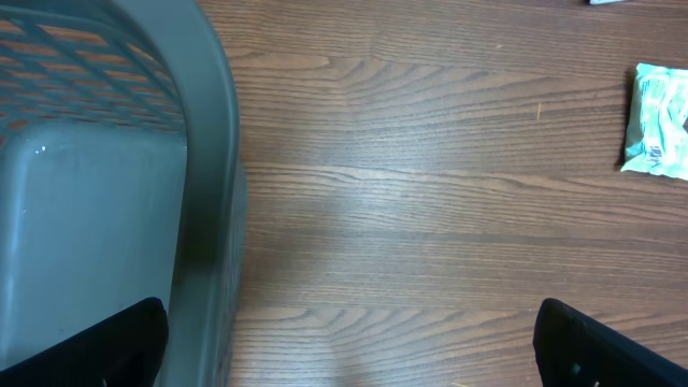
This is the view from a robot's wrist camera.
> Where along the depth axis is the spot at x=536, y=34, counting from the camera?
Its depth is about 41.3 centimetres.
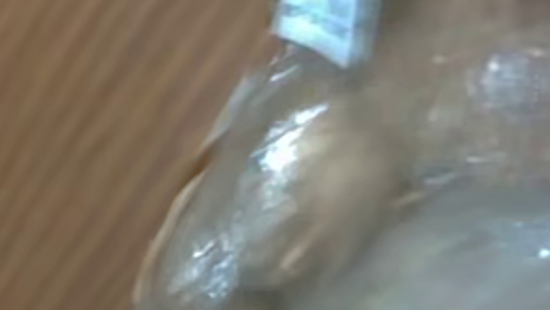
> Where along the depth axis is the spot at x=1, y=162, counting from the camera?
Its depth is about 23.1 centimetres.
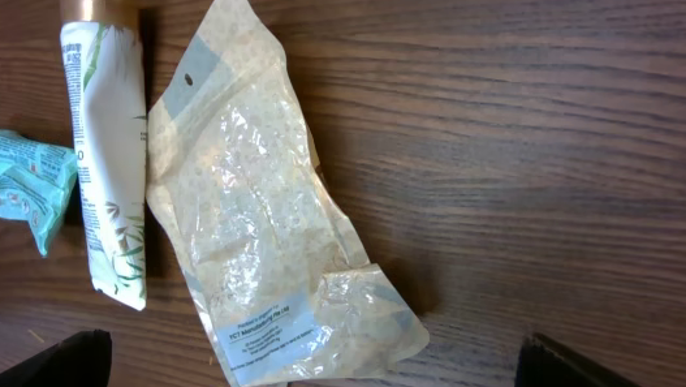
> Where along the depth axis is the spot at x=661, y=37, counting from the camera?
Its depth is about 20.1 centimetres.
